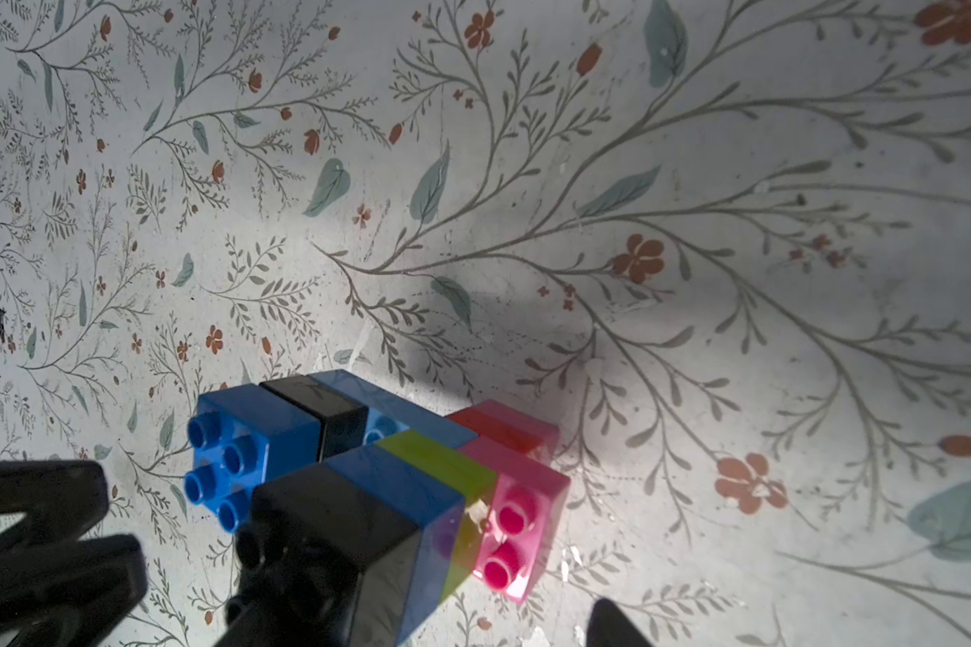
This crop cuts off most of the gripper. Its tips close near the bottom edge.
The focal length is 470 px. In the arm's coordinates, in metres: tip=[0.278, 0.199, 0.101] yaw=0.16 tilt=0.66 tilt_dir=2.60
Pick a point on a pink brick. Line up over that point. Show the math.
Pink brick: pixel (532, 488)
Going straight down, the gripper lands at: (516, 545)
Error right in the picture ≈ 0.003 m
Error up in the picture ≈ 0.015 m
Picture right, in the arm's axes = (cos(yaw), sin(yaw)) = (cos(0.16), sin(0.16)) = (0.987, 0.159)
Picture up, in the arm's axes = (-sin(yaw), cos(yaw)) = (-0.159, 0.987)
Move = error right × picture right + error up × picture up = 0.003 × (0.987, 0.159) + 0.015 × (-0.159, 0.987) = (0.001, 0.015) m
Goal = tip + move = (0.278, 0.199) + (0.001, 0.015) = (0.279, 0.214) m
Distance to move = √(0.001² + 0.015²) = 0.015 m
Lined up before moving (within 0.02 m)? 0.015 < 0.02, so yes
